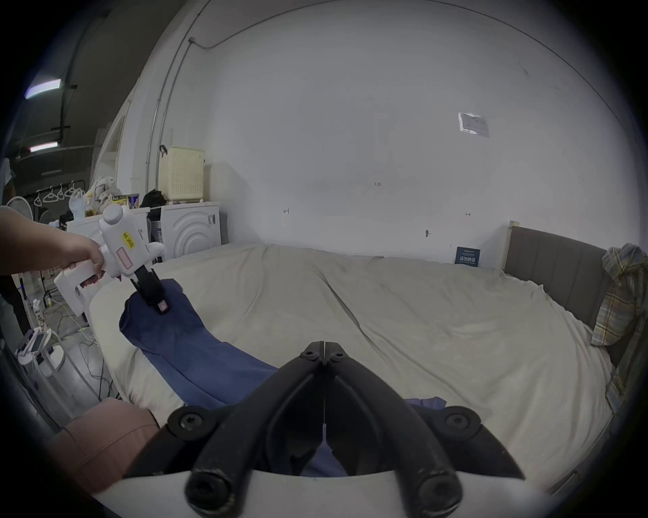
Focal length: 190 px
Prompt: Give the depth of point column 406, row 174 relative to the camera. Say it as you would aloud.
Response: one hundred five centimetres

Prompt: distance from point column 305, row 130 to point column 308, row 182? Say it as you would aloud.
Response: forty centimetres

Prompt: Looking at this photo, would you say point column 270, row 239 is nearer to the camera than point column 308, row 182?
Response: no

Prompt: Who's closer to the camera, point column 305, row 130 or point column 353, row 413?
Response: point column 353, row 413

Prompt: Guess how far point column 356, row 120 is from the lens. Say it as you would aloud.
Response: one hundred five centimetres

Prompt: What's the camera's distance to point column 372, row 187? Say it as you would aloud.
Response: one hundred fourteen centimetres

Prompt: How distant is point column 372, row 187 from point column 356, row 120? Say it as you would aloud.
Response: forty-nine centimetres

